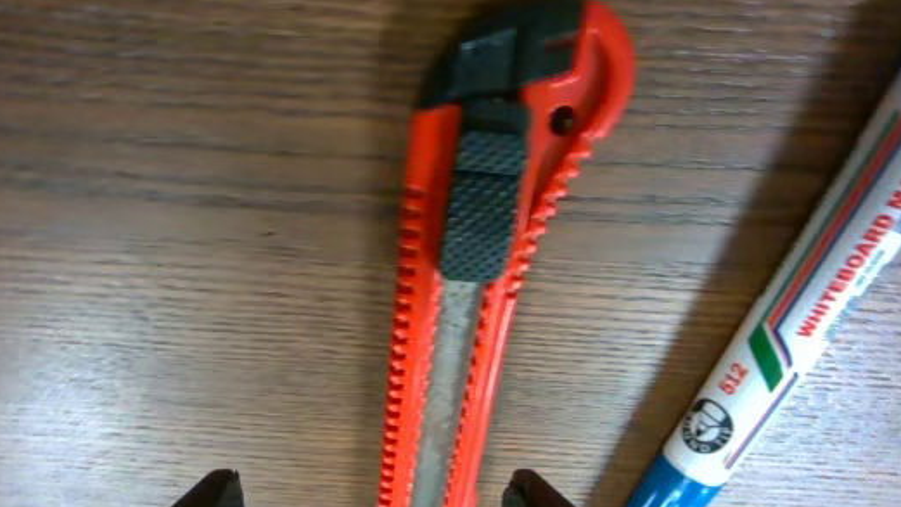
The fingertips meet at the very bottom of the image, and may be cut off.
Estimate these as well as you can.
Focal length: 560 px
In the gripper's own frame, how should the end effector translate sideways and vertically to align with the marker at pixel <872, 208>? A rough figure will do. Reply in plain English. It's 9 cm to the right and 4 cm up.
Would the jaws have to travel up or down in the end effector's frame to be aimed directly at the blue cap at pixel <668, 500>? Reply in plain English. Move the gripper down.
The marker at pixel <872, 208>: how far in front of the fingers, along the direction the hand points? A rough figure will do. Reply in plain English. 3 cm more.
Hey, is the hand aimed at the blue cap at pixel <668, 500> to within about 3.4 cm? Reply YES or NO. NO
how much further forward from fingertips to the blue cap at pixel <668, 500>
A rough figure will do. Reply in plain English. 3 cm in the pointing direction.
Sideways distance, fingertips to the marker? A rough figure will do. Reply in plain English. Estimate: 9 cm to the right.
